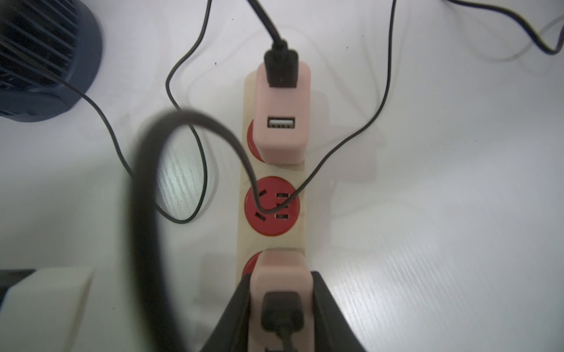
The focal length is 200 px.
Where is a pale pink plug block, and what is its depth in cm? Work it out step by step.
Position in the image: (280, 143)
Endpoints: (254, 111), (309, 114)
Apparent size = sqrt((309 - 254)^2 + (114 - 111)^2) = 55 px
Actual size: about 2.4 cm
Distance from the camera = focal length * actual size / apparent size = 200 * 2.4 / 55 = 8.7 cm
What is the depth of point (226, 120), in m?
0.171
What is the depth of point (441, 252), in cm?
14.3
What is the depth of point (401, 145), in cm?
15.7
